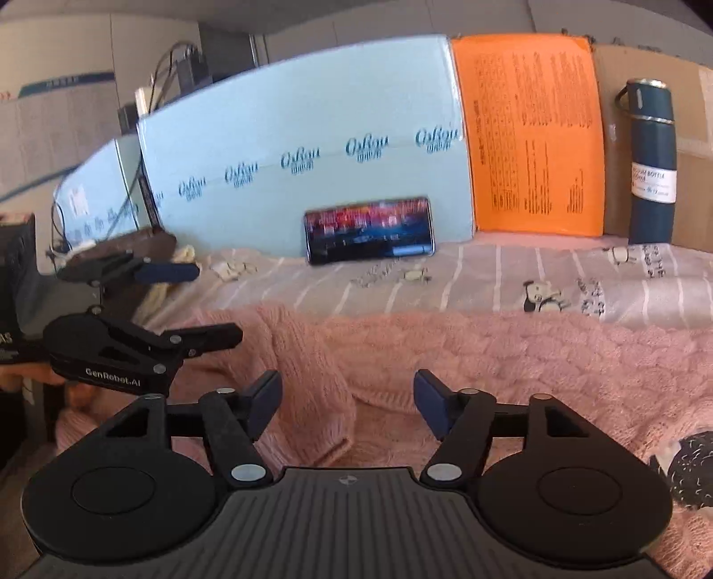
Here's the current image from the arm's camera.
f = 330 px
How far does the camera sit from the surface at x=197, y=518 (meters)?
0.041m.
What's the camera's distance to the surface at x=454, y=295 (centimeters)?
28.6cm.
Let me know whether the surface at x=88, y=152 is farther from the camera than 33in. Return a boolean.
True
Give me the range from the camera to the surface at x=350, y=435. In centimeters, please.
16.4cm.
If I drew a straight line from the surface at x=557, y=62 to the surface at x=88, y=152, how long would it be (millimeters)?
2869mm.
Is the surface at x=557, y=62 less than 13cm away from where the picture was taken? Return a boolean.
False
